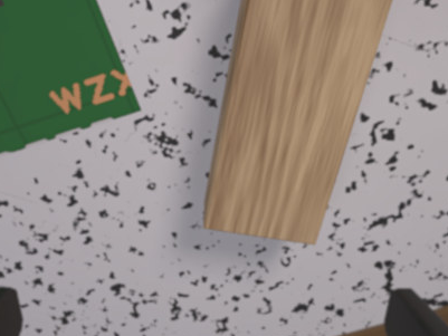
How much should the claw move across and up or down to aim at the block in centimetres? Spell it out. Four centimetres to the right, one centimetre up.
How much should the claw move across and up or down to aim at pixel (107, 80) in centimetres? Spell it out. Four centimetres to the left, one centimetre up.
Give the along-axis distance from the fingertip plane to the block. Give it in centimetres. Spell it out. Eleven centimetres.
Which direction, left or right, aligns the end effector with pixel (333, 210)? Right.
How far does the hand need to go straight ahead to be even with pixel (107, 80) in centimetres? Spell it out. Fourteen centimetres.
Quick one: depth of pixel (333, 210) in centimetres? Spell it out. Twenty-four centimetres.
